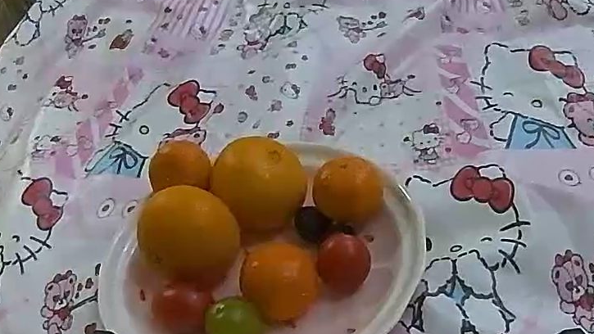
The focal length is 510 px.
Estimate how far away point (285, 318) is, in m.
0.269
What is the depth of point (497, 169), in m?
0.320
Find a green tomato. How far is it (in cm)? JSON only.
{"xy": [236, 328], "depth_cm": 25.4}
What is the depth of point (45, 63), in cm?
48.1
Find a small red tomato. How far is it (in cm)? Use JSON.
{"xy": [341, 259], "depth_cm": 27.8}
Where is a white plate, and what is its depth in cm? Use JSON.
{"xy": [337, 328], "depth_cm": 26.7}
